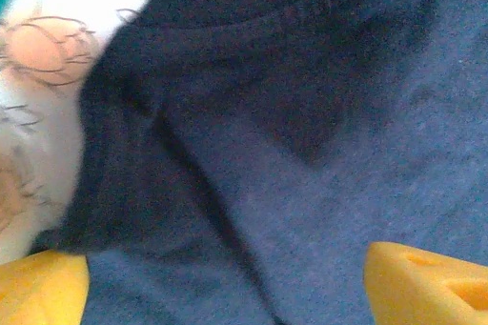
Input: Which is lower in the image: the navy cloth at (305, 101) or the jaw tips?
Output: the jaw tips
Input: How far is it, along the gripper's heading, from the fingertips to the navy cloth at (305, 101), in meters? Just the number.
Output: 0.038
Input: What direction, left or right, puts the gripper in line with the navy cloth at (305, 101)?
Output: right
